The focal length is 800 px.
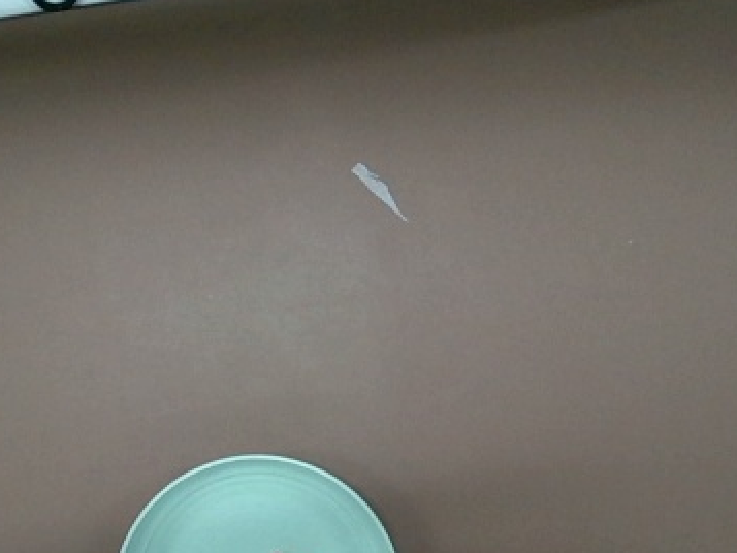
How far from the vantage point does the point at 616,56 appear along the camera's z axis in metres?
0.620

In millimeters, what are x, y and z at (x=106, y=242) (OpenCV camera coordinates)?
(-189, -25, 562)

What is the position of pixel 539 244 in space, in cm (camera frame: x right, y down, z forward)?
(12.1, -2.1, 59.6)

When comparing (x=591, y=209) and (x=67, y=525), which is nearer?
(x=67, y=525)

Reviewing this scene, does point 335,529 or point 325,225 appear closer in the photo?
point 335,529

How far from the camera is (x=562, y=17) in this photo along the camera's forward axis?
0.619 m

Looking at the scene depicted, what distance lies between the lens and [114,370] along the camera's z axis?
55.1 centimetres

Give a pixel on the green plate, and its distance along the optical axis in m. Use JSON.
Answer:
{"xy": [197, 541], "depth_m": 0.535}

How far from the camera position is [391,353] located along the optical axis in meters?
0.574

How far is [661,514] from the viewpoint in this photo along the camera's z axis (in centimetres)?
57.9

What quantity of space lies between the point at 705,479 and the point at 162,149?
454 mm

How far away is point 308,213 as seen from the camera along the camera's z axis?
22.87 inches

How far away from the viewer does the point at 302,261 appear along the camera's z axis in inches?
22.68

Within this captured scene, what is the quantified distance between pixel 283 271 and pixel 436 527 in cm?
21.2

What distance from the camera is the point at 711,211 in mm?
612

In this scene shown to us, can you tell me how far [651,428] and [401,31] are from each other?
33.7 cm

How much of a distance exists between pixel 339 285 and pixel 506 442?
16.3 centimetres

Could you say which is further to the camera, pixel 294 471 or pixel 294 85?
pixel 294 85
